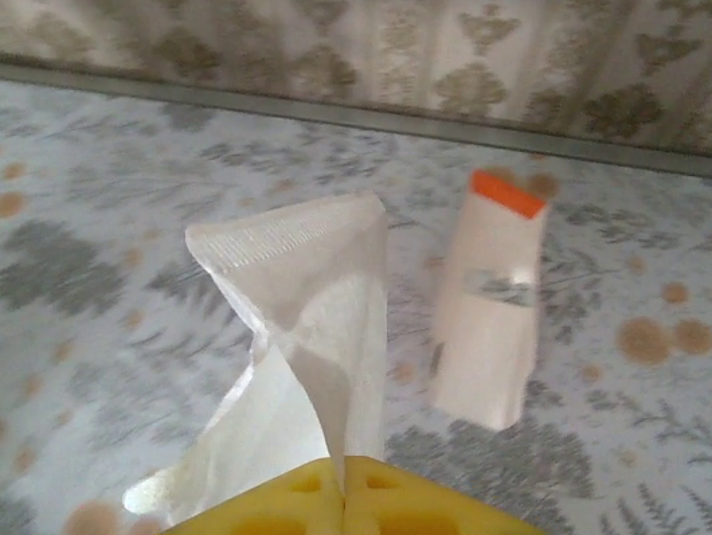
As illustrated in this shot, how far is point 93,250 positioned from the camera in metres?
0.462

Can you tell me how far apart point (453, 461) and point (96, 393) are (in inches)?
11.19

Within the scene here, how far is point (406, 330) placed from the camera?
0.431m

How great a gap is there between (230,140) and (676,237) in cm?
41.8

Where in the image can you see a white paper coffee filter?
(305,324)

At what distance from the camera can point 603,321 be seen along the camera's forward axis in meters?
0.434

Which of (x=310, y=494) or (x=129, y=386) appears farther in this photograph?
(x=129, y=386)

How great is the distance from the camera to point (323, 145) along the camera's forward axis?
1.673 ft

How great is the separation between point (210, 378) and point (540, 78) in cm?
38.8

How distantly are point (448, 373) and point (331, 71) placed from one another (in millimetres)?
317

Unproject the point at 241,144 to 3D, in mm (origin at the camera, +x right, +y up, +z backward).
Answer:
(-112, 120, -511)

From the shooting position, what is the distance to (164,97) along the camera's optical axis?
21.39 inches

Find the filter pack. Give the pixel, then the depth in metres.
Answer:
[486,311], 0.327 metres

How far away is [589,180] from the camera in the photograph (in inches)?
19.39

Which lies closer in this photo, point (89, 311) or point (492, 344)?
point (492, 344)

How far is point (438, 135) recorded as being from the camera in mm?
521

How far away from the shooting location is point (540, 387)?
1.348ft

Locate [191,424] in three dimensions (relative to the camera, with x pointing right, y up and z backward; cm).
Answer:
(-12.7, -12.1, -39.7)

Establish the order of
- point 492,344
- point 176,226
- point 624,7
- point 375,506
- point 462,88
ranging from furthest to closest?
point 462,88 > point 176,226 > point 624,7 > point 492,344 > point 375,506
